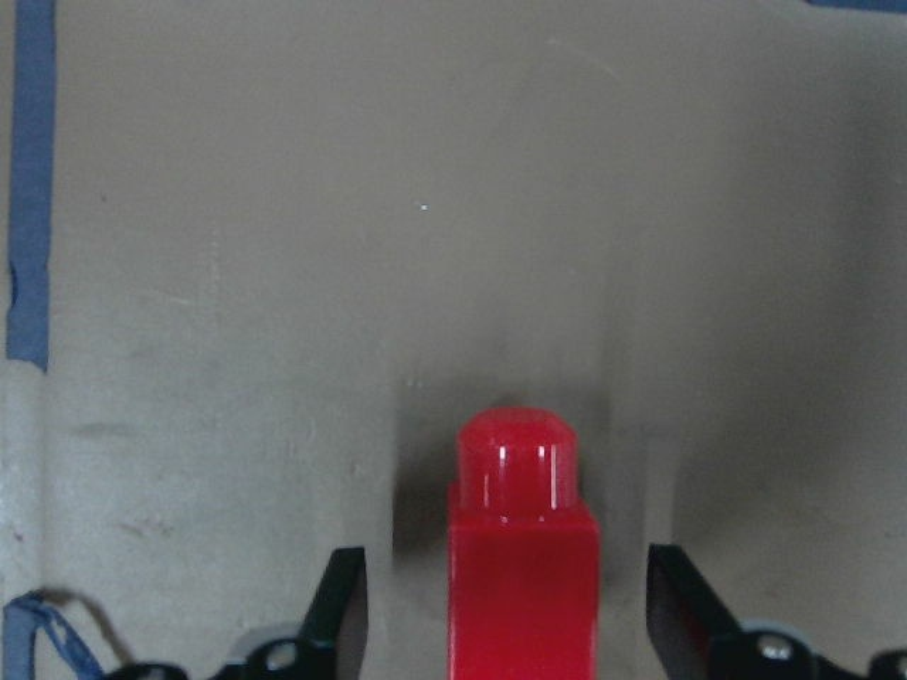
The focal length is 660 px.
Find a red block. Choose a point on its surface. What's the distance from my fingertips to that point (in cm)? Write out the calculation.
Where the fingertips would meet: pixel (504, 577), depth ≈ 16.0 cm
Red block: pixel (525, 531), depth ≈ 13.6 cm
Forward = object depth − fingertip depth = 13.6 − 16.0 = -2.4 cm
Right of the fingertips ≈ 0.2 cm
Down from the fingertips ≈ -1.8 cm
Straight-line distance = √(forward² + right² + down²) = √((-2.4)² + 0.2² + (-1.8)²) = 3.0 cm
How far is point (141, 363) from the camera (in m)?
0.16
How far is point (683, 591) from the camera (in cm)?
12.9
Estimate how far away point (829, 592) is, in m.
0.17
